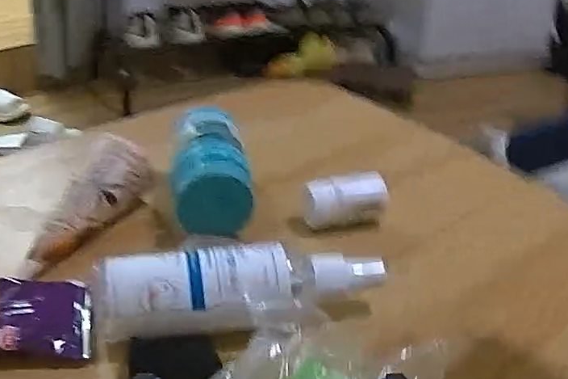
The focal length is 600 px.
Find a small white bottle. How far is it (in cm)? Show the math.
Pixel: (348, 201)
Edge pixels: (303, 207), (388, 194)
Apparent size = sqrt((388 - 303)**2 + (207 - 194)**2) = 86 px
True size ~ 5.1 cm
Distance = focal length * true size / apparent size = 600 * 5.1 / 86 = 35.6 cm
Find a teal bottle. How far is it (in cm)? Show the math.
Pixel: (210, 177)
Edge pixels: (169, 172), (252, 172)
Apparent size = 252 - 169 = 83 px
True size ~ 4.6 cm
Distance = focal length * true size / apparent size = 600 * 4.6 / 83 = 33.3 cm
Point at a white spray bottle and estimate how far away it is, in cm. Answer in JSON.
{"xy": [215, 286], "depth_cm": 25.0}
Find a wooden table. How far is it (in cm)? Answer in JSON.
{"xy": [561, 318], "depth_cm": 28.4}
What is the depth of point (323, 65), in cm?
199.2
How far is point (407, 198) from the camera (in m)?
0.38
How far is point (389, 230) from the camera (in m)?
0.35
